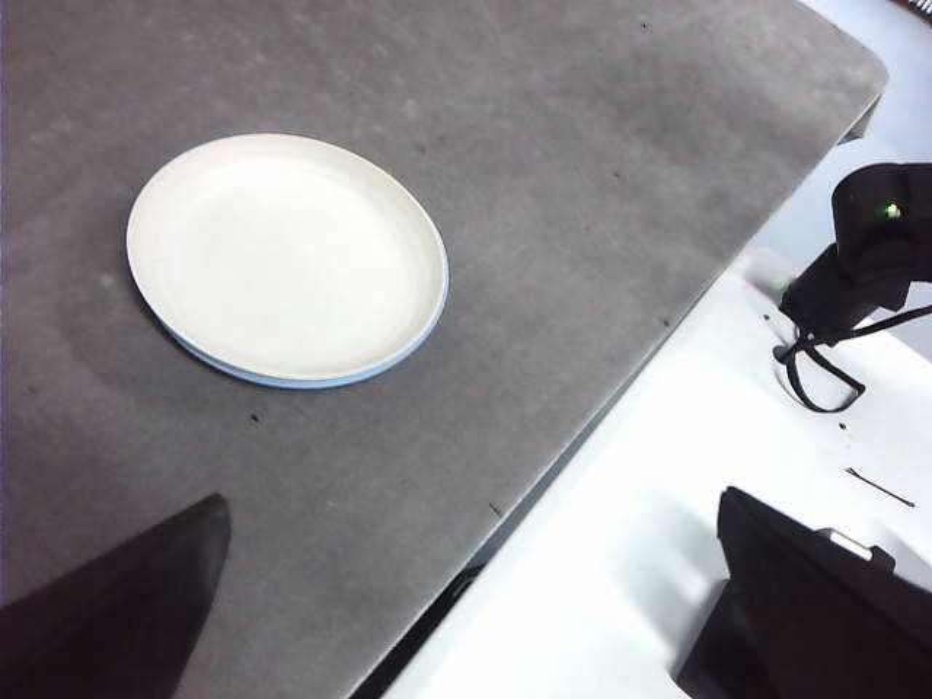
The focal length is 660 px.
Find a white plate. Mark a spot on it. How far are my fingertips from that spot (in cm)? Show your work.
Where the fingertips would meet: at (482, 509), depth ~ 12.3 cm
White plate: at (293, 265), depth ~ 46.1 cm
Ahead = object depth - fingertip depth = 46.1 - 12.3 = 33.8 cm
Right of the fingertips ~ -12.9 cm
Down from the fingertips ~ -8.9 cm
Total distance = sqrt(ahead**2 + right**2 + down**2) = sqrt(33.8**2 + (-12.9)**2 + (-8.9)**2) = 37.3 cm
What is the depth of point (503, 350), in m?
0.476
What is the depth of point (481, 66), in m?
0.639
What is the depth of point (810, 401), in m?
0.515
